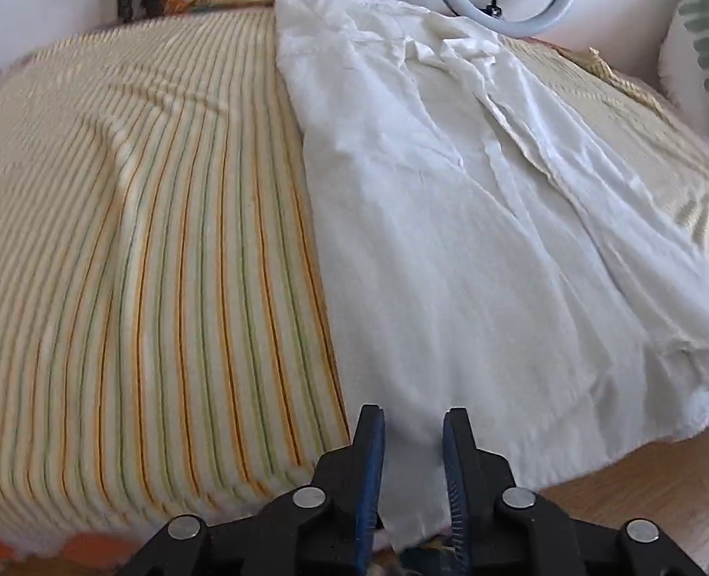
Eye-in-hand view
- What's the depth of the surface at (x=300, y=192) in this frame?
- 20 cm
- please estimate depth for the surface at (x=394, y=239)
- 17 cm
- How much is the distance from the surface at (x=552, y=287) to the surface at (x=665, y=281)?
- 10 cm
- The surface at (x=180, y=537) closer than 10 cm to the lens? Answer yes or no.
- yes
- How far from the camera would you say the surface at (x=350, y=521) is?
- 7 cm
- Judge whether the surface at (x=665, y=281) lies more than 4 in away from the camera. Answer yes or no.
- yes
